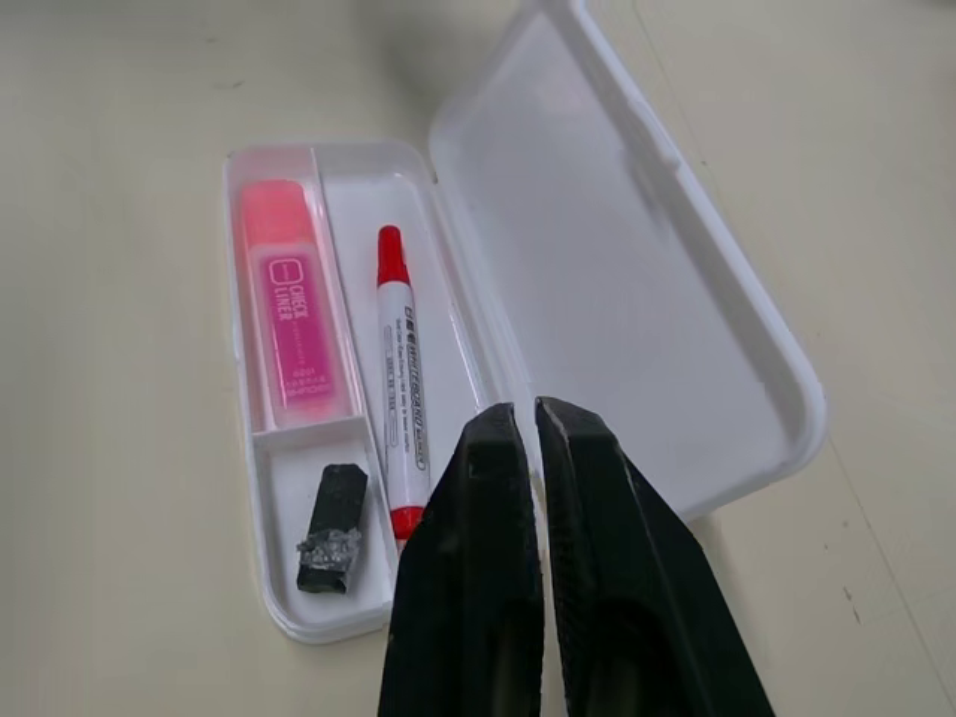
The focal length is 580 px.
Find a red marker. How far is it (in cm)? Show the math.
Position in the image: (398, 380)
Opposite edges: (384, 387), (421, 385)
Span in the image = sqrt((421 - 384)^2 + (387 - 385)^2) = 37 px
True span: about 1.3 cm
Depth = focal length * true span / span in the image = 580 * 1.3 / 37 = 20.4 cm
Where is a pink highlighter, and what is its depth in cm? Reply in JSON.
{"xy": [292, 306], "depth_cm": 21.3}
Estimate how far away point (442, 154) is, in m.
0.264
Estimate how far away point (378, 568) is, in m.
0.183
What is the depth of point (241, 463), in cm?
19.3
